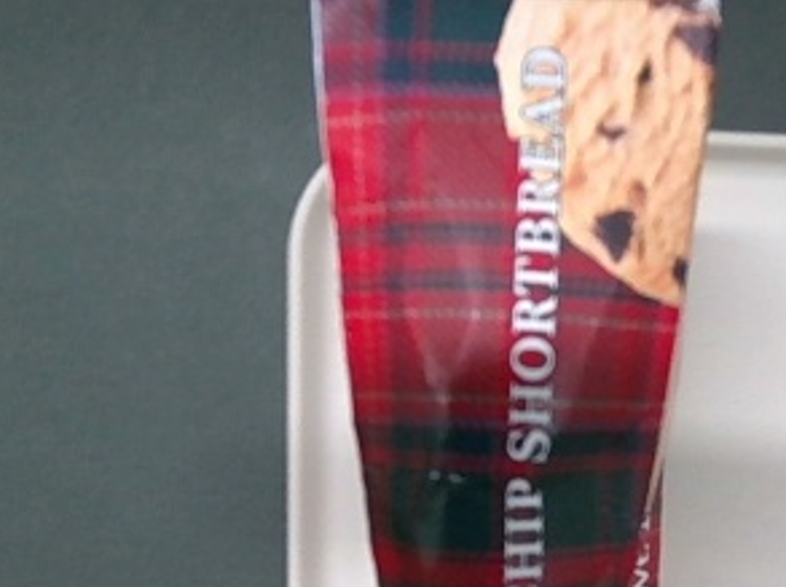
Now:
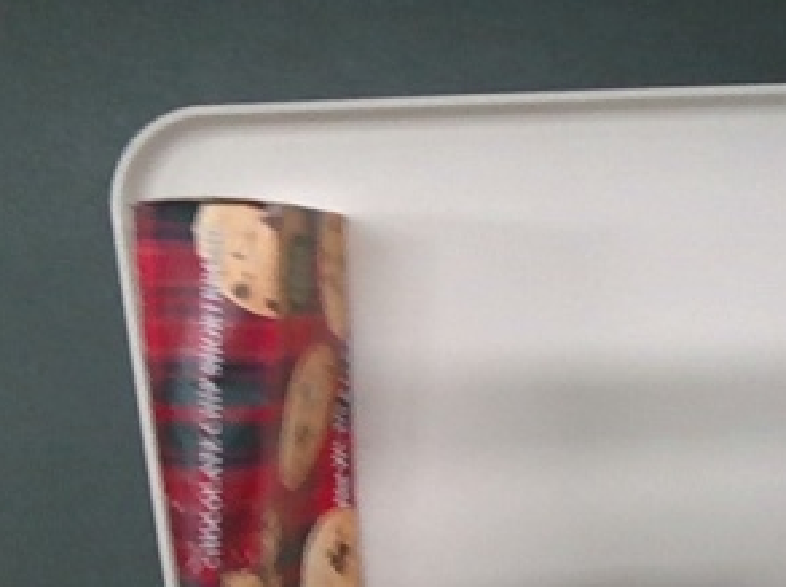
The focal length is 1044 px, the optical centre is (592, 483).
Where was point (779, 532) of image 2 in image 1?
out of view
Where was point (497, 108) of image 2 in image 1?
[753, 166]
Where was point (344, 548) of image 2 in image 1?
out of view
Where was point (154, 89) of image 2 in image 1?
hidden
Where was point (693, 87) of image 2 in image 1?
out of view
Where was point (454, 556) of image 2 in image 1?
out of view
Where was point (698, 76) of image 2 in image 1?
out of view
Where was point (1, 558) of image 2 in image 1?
out of view
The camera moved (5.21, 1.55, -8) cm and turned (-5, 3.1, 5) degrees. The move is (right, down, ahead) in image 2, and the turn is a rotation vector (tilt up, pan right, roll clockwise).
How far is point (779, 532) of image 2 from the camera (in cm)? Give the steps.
Same point in image 1: out of view, so can't triangulate
Depth by eye ≈ 39.0 cm
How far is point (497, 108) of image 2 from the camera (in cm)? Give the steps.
Same point in image 1: (753, 166)
Lens distortion: small
Corrected for the turn = (753, 166) rotated by (5, -3.1, -5) degrees = (667, 55)
Disparity in x = 667 − 497 = 170 px
Pixels from centre = 667 − 592 = 75 px
Depth = (focal length × move right − pixels from centre × move ahead) / disparity = (1044 × 5.21 − 75 × (-8)) / 170 = (5439.24 − (-600)) / 170 = 6039.24 / 170 = 35.5 cm
